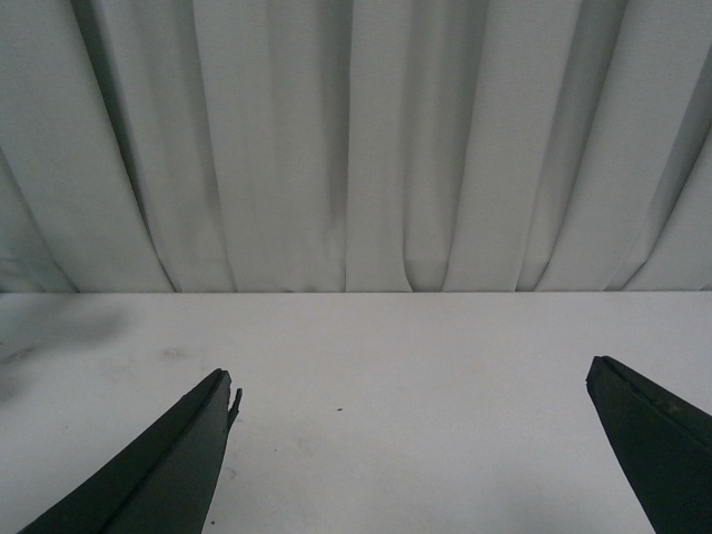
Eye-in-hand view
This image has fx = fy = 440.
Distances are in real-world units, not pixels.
> How far are the point at column 245, row 439 and the point at column 272, row 482 from each other?
Roughly 0.052 m
> How far are the point at column 423, row 40 and the point at column 500, row 42 from each other?
Roughly 0.069 m
> How far are the point at column 480, row 196 and the point at column 240, row 247 from each other?
Roughly 0.284 m
> What's the depth of the point at column 218, row 406 in this frame?
Roughly 0.093 m
> Is the point at column 500, row 42 at less than 0.28 m from the camera? Answer yes or no.
No
> distance camera the point at column 240, row 247
Roughly 0.537 m
> Guess how far the point at column 245, row 439 is from the lens.
Roughly 0.392 m
